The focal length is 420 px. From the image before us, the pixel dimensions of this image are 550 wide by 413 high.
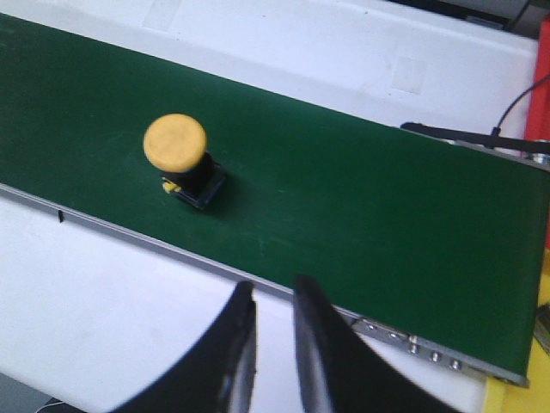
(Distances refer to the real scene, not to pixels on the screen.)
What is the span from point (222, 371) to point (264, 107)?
11.58 inches

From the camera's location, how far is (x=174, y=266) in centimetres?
37.8

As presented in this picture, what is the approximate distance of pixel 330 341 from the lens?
80 millimetres

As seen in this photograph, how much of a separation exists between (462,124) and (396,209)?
163mm

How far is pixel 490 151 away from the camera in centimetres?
32.9

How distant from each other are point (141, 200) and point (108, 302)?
108 millimetres

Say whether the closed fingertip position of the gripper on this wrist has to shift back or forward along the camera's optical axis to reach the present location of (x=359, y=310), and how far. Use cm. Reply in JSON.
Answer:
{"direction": "forward", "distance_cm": 17.4}

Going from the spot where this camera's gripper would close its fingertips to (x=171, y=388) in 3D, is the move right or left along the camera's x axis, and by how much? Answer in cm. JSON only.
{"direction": "left", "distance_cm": 1.9}

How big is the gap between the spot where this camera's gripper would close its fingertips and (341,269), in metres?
0.19

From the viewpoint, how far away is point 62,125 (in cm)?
35.2

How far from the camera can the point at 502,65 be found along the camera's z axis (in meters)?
0.44

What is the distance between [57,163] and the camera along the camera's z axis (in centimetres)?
33.9

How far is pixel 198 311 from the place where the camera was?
0.36 metres

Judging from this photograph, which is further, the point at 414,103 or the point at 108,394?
the point at 414,103

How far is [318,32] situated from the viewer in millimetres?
467

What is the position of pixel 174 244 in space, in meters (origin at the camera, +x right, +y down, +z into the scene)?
(-0.071, 0.035, 0.310)

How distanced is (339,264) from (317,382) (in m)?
0.23

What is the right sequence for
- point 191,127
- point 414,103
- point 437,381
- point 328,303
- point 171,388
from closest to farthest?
point 171,388 < point 328,303 < point 191,127 < point 437,381 < point 414,103

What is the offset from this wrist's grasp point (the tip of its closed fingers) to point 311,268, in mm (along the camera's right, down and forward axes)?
(25, 19, 185)

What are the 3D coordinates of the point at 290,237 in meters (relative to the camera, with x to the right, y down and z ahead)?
(0.014, 0.030, 0.309)

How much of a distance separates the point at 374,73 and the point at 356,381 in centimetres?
42.1

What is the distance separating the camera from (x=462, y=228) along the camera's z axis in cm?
30.9

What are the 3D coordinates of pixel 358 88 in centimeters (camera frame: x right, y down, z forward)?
(9.0, -11.2, 44.0)

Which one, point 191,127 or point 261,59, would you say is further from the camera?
point 261,59

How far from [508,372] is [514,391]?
0.08m

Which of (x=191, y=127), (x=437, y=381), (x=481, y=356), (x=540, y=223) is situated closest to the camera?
(x=191, y=127)

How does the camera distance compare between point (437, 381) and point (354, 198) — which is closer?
point (354, 198)
